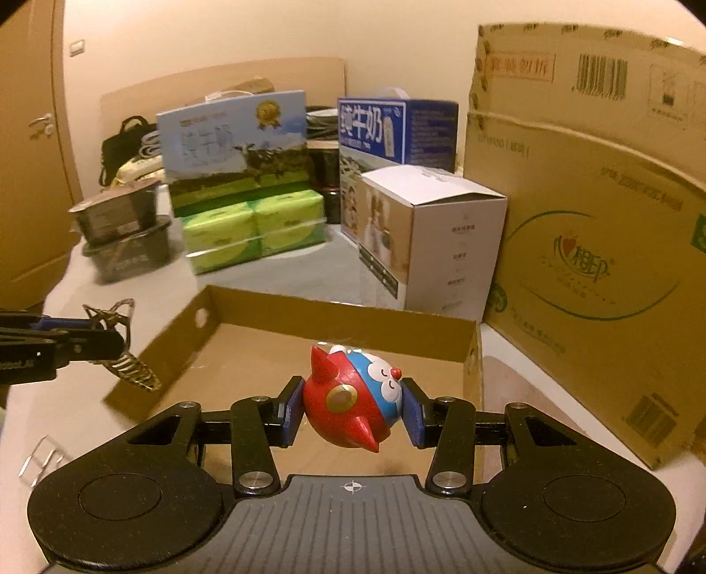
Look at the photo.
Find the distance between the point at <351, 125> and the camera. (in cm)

50.2 cm

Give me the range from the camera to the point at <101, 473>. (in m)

0.047 m

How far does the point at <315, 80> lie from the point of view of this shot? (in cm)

146.9 cm

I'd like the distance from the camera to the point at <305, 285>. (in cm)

51.4 cm

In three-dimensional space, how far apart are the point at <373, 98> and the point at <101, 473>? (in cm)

51.3 cm

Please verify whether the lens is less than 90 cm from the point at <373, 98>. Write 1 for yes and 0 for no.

1

